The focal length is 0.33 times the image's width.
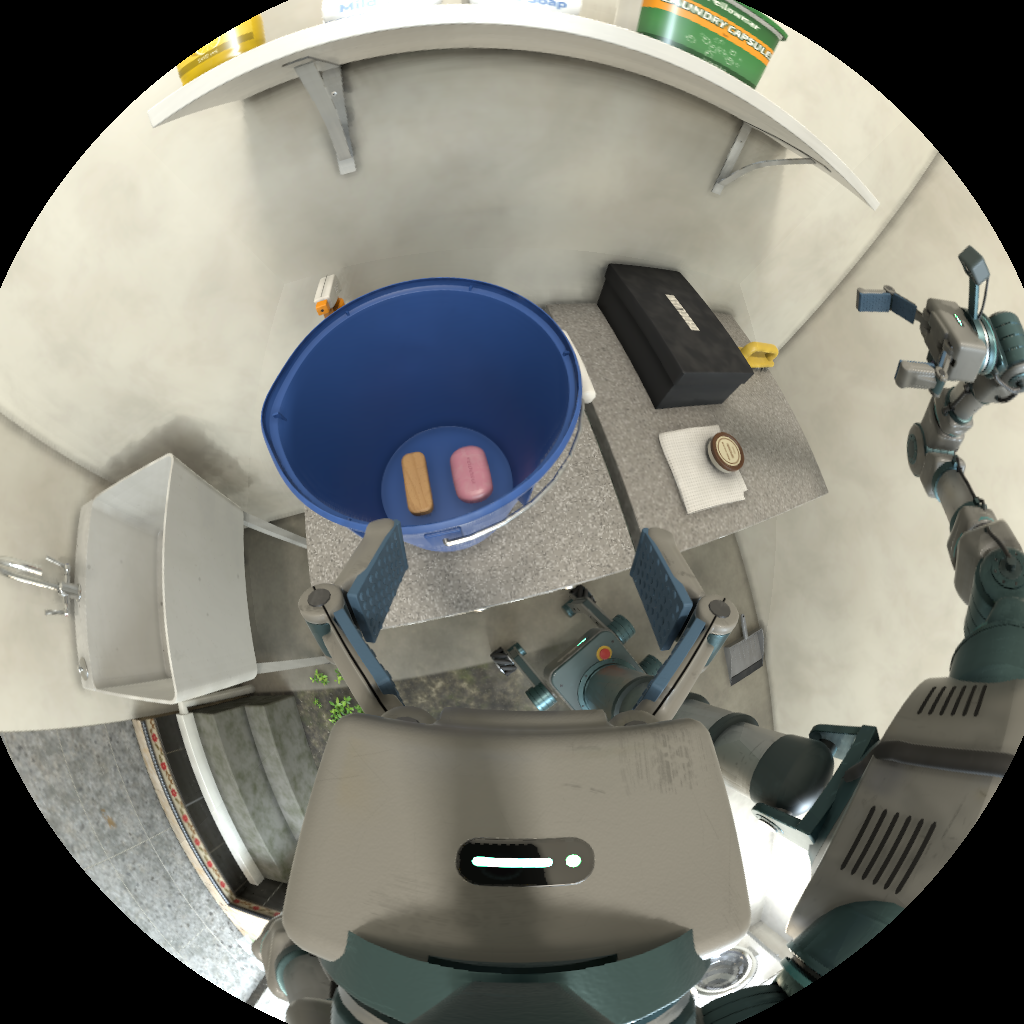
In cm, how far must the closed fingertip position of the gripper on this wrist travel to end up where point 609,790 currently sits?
10.2

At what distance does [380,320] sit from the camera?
12.44 inches

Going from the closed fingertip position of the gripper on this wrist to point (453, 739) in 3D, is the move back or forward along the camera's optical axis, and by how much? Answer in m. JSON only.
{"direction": "back", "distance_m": 0.089}

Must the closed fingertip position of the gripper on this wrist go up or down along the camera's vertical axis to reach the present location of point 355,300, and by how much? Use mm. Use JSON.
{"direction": "up", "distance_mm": 237}

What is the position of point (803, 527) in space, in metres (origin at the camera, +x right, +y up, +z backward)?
(1.200, -0.064, -1.021)

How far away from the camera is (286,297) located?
1.428 ft

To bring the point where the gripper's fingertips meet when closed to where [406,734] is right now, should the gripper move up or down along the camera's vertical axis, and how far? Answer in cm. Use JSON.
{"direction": "down", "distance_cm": 2.3}

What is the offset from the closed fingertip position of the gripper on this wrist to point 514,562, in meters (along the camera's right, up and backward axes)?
(0.000, -0.058, -0.342)

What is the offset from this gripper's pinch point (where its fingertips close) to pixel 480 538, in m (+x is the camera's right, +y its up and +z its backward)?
(-0.044, -0.019, -0.293)

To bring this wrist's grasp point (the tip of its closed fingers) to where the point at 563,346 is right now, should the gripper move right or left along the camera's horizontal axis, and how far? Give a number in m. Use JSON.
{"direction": "right", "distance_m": 0.044}

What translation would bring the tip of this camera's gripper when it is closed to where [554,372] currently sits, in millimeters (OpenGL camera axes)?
(38, 150, -170)

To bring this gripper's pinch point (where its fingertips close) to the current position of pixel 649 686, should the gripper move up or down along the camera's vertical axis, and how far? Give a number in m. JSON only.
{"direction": "down", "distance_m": 0.028}

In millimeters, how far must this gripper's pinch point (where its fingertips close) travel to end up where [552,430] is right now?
200

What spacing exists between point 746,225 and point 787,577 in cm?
137.2

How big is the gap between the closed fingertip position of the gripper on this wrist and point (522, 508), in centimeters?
11.1

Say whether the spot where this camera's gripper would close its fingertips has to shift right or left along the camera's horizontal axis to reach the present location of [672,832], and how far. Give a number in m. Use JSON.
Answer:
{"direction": "right", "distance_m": 0.020}

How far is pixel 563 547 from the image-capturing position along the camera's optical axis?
1.607 feet

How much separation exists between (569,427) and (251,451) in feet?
3.374

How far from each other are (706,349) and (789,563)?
1189 millimetres

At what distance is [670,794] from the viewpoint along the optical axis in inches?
1.40
